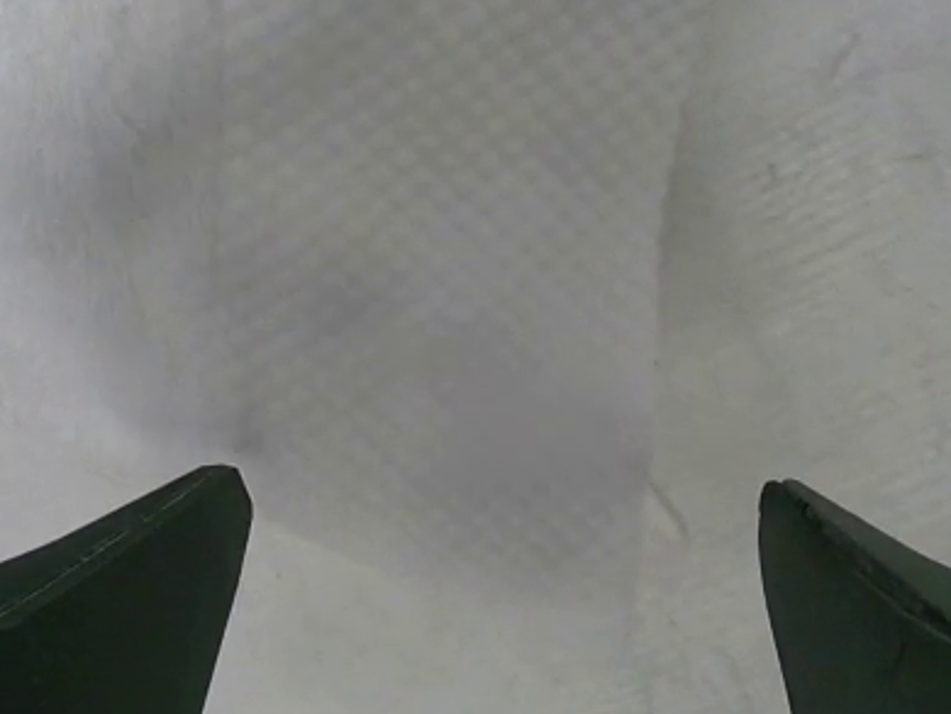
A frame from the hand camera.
The distance from the fingertips to the white towel at x=440, y=157 is 6.0 cm.
